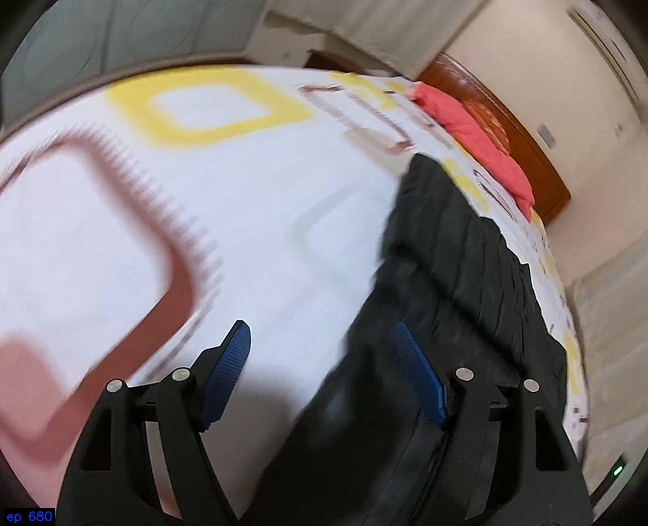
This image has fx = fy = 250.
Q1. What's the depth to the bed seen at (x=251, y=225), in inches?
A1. 7.1

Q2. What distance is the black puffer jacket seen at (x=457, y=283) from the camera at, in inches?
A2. 8.3

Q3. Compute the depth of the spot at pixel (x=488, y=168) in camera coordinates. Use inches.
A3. 37.0

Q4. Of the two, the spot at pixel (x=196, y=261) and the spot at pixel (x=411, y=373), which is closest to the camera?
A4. spot at pixel (x=411, y=373)

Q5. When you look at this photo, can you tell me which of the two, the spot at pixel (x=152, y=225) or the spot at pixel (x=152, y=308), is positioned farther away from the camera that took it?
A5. spot at pixel (x=152, y=225)

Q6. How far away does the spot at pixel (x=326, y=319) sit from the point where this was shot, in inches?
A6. 6.7

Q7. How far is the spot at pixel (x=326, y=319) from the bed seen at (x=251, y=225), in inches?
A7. 3.4

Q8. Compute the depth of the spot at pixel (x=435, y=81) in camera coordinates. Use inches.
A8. 45.5

